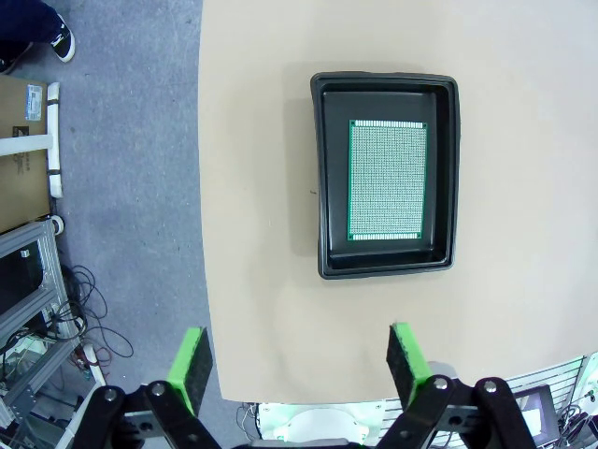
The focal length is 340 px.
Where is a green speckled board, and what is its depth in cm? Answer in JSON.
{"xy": [388, 181], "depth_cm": 32.4}
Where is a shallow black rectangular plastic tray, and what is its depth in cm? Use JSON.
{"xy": [321, 186], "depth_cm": 29.2}
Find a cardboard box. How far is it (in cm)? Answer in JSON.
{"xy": [23, 192], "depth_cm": 101.8}
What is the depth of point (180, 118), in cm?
113.8
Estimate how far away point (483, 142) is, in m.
0.316
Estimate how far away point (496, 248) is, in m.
0.349
